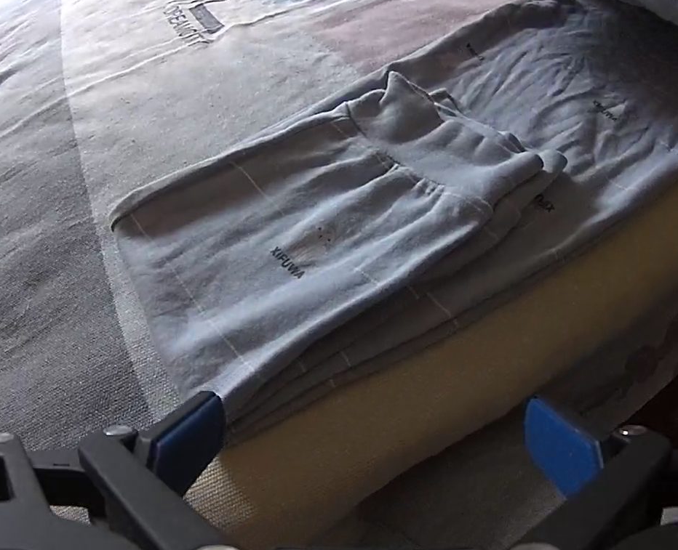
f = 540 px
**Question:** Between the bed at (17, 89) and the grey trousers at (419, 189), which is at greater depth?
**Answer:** the bed

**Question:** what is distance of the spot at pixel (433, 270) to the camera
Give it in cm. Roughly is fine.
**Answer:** 20 centimeters

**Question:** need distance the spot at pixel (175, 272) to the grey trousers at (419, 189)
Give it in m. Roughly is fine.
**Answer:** 0.11 meters

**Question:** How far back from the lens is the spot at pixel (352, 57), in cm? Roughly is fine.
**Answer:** 33 centimeters

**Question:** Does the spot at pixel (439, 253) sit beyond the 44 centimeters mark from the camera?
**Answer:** no

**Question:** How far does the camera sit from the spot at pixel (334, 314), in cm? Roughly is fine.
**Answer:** 19 centimeters

